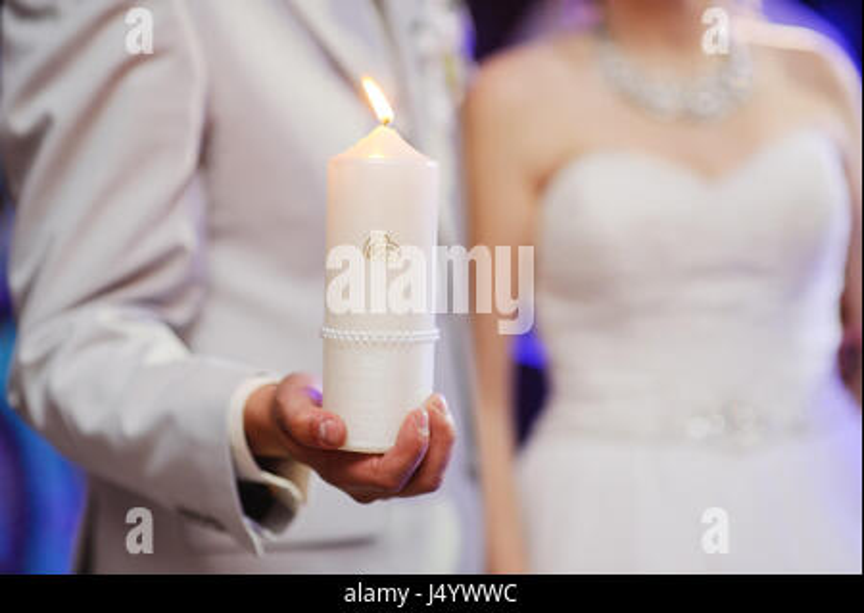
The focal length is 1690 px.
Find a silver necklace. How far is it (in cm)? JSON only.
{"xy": [680, 93], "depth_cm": 153.5}
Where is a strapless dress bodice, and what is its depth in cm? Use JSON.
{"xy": [692, 291], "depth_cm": 147.6}
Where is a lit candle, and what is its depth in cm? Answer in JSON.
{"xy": [381, 283], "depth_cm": 95.7}
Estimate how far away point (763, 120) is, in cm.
151.2
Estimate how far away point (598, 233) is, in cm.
148.1
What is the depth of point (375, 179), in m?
0.952
